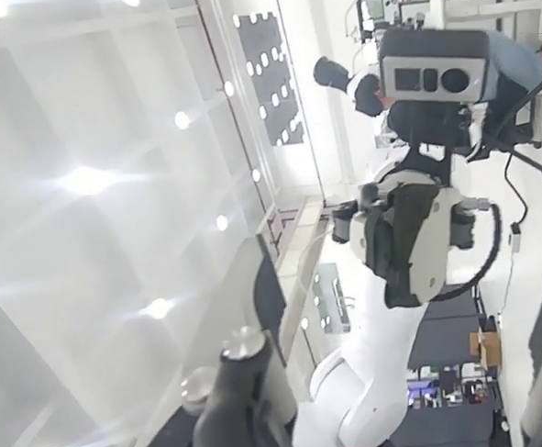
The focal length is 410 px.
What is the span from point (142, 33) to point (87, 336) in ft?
11.58

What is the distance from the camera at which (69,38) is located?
16.153 feet

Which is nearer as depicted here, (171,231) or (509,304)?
(509,304)

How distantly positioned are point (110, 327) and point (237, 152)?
3.34 meters

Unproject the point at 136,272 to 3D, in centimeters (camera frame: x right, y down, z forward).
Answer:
(-134.7, 54.7, 524.9)

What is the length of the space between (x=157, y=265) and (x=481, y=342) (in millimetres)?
3862

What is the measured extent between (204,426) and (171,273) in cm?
577.9

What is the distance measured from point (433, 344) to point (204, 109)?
4549mm

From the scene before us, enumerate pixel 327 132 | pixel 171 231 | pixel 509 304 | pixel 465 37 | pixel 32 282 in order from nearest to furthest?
pixel 465 37, pixel 509 304, pixel 32 282, pixel 171 231, pixel 327 132

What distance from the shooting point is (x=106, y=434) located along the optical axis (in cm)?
474.8

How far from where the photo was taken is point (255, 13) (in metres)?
6.88

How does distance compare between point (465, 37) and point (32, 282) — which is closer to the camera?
point (465, 37)

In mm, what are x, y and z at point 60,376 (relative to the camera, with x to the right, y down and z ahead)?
(-1725, 1376, 4459)

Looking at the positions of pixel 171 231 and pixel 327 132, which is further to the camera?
pixel 327 132

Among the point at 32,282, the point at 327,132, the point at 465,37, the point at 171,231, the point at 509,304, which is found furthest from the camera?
the point at 327,132

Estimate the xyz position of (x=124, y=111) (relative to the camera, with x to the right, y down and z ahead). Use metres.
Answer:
(-1.481, -1.245, 5.366)

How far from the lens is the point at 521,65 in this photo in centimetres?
178.8

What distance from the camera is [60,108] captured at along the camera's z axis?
15.620ft

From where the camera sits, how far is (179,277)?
5.83 metres

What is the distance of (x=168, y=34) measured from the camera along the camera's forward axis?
606.7cm

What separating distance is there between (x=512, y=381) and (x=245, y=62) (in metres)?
6.11

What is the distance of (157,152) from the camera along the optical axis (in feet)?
18.73

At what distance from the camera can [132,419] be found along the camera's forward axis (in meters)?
5.01
